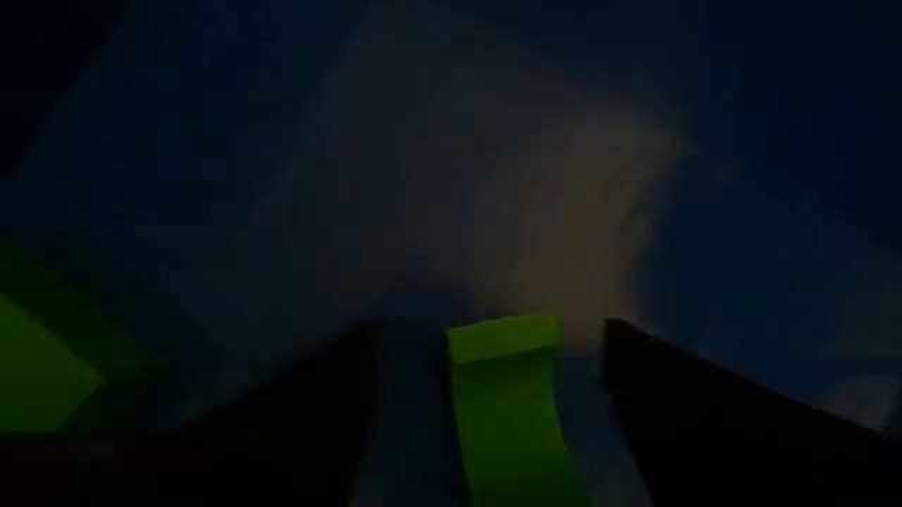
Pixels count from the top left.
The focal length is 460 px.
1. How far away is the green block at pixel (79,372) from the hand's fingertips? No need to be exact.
That's about 0.10 m.
